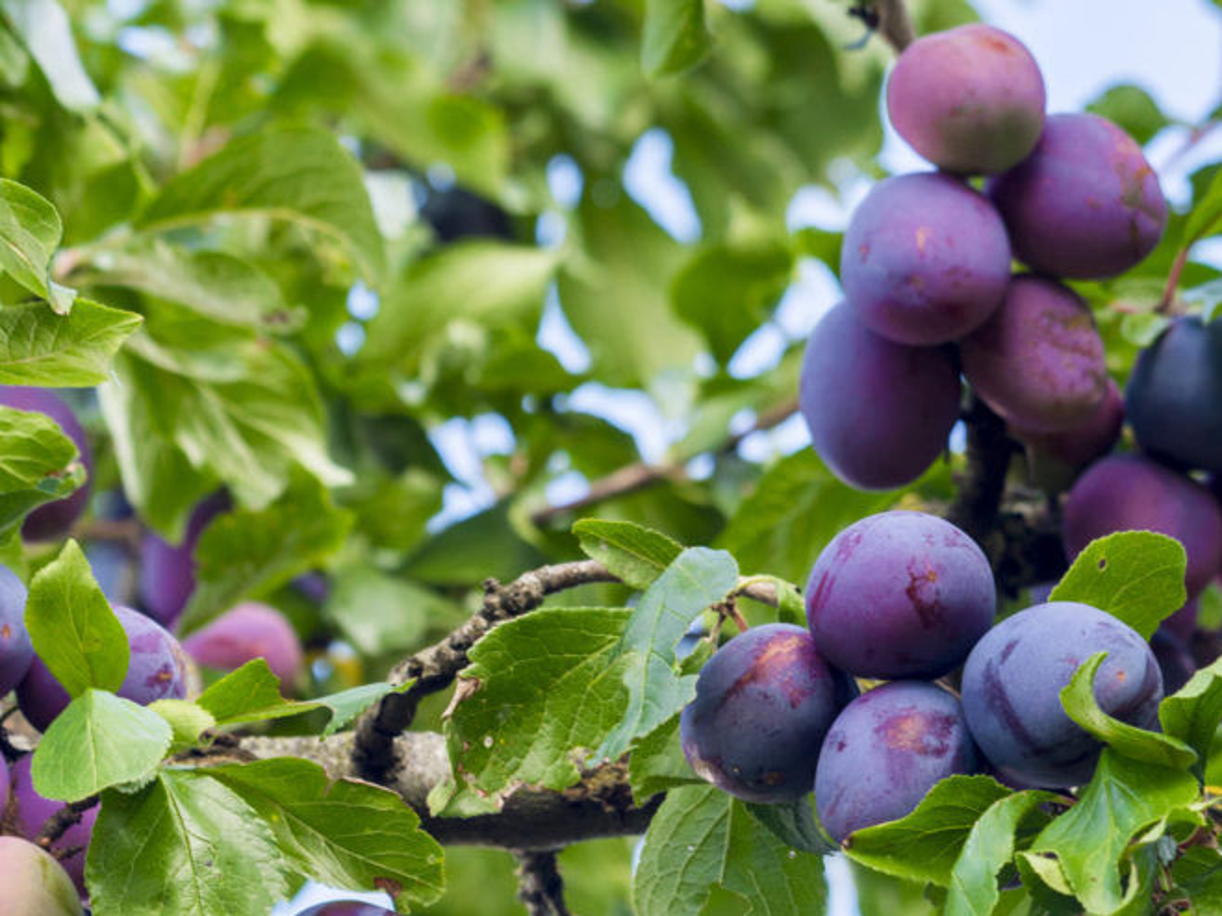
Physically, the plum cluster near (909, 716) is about 95mm in length.
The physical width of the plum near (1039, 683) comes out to 39mm.
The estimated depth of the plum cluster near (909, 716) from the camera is 537mm.
